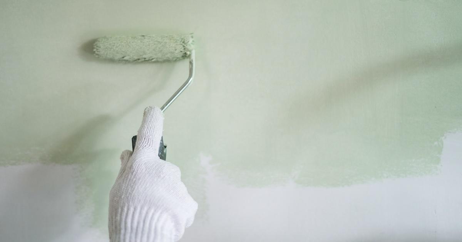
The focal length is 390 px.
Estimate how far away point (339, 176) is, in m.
0.62
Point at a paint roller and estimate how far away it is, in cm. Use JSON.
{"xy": [149, 54], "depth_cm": 57.4}
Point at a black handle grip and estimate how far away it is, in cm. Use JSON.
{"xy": [161, 148], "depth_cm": 54.5}
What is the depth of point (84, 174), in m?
0.61
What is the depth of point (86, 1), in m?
0.59
